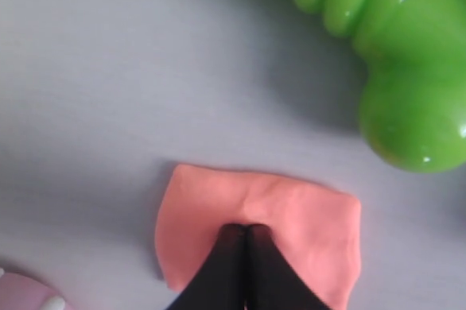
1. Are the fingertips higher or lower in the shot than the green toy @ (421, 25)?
lower
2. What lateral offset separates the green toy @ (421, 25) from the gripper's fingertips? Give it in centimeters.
right: 3.2 cm
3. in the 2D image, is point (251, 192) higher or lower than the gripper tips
higher
